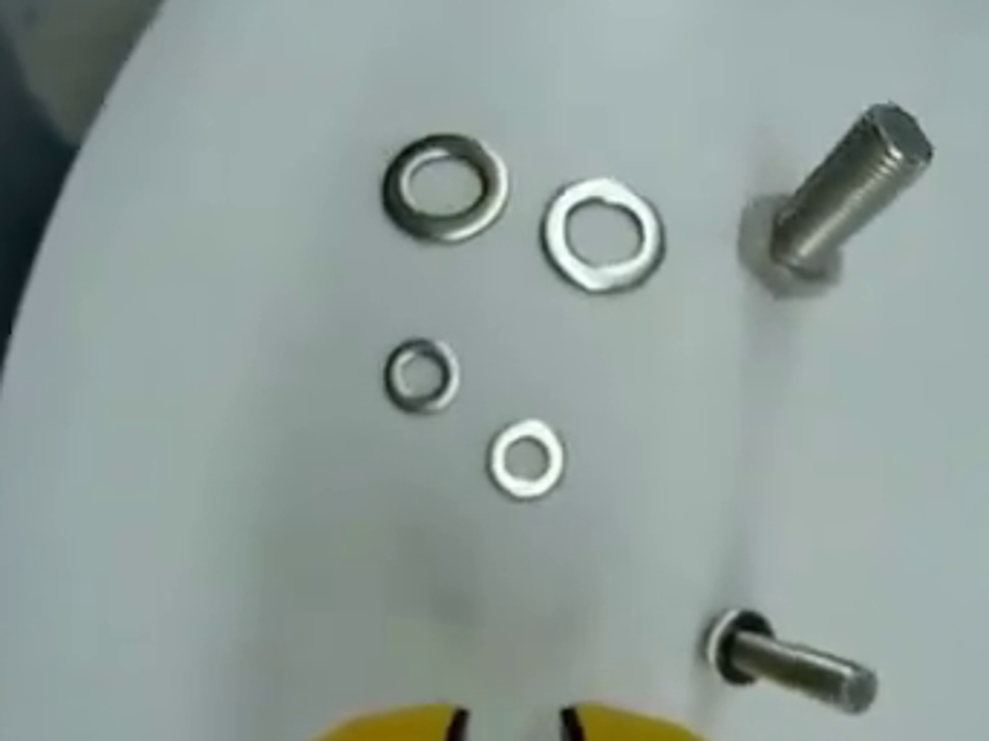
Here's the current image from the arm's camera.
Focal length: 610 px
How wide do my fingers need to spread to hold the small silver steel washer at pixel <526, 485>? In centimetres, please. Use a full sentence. Side to side, the width of the small silver steel washer at pixel <526, 485> is about 1.9 centimetres.
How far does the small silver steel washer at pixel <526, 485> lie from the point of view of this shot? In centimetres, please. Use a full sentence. The camera is separated from the small silver steel washer at pixel <526, 485> by 14.9 centimetres.
